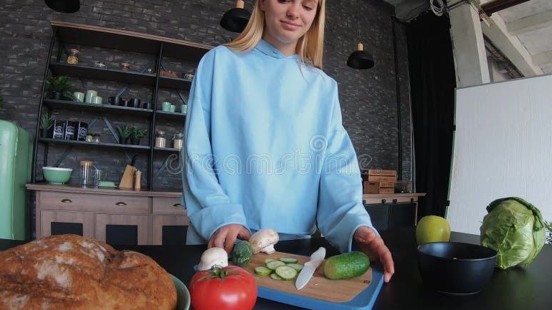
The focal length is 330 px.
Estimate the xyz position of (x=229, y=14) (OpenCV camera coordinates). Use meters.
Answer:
(-0.47, -1.42, 3.29)

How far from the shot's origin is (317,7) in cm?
115

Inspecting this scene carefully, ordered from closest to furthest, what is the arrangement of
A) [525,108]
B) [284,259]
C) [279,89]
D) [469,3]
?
[284,259] → [279,89] → [525,108] → [469,3]

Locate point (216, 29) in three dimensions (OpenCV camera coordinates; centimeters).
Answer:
(-89, -186, 484)

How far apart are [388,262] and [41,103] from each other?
407cm

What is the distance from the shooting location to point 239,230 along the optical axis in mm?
884

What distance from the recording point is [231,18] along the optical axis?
3.34 meters

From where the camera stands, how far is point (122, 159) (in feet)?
13.9

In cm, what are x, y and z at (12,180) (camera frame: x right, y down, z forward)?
(-264, 25, 326)

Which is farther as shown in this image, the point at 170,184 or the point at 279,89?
the point at 170,184

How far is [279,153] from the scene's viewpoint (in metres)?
1.15

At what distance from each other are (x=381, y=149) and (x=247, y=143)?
5.94 m

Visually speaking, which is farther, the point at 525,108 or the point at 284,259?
the point at 525,108

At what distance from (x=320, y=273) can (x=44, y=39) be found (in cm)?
473

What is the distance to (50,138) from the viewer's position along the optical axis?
3.66 meters

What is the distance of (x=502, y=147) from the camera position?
3.55 metres

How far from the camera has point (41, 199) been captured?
3.29 metres

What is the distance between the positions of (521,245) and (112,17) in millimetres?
4837

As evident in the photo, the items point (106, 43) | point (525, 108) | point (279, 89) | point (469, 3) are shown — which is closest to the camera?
point (279, 89)

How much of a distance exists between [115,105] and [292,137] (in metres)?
3.35

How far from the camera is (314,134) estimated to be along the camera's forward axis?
1219mm

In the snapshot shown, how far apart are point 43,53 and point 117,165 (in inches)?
63.6
